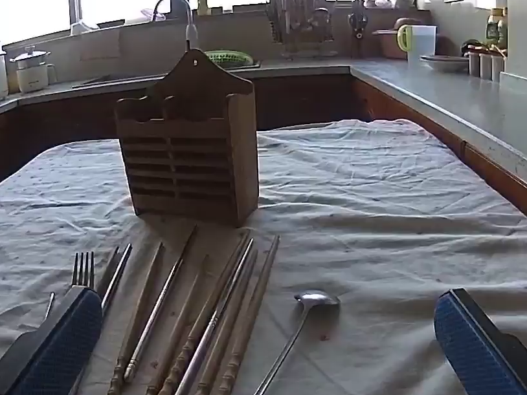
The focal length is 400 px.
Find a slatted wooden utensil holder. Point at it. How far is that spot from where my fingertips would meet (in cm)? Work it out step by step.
Where the fingertips would meet: pixel (268, 283), depth ≈ 12.9 cm
Slatted wooden utensil holder: pixel (187, 137), depth ≈ 40.4 cm
Ahead = object depth - fingertip depth = 40.4 - 12.9 = 27.5 cm
Right of the fingertips ≈ -8.1 cm
Down from the fingertips ≈ -7.4 cm
Straight-line distance = sqrt(ahead^2 + right^2 + down^2) = sqrt(27.5^2 + (-8.1)^2 + (-7.4)^2) = 29.6 cm
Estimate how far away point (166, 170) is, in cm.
43.0
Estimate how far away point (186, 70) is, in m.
0.45
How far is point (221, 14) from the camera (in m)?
1.88
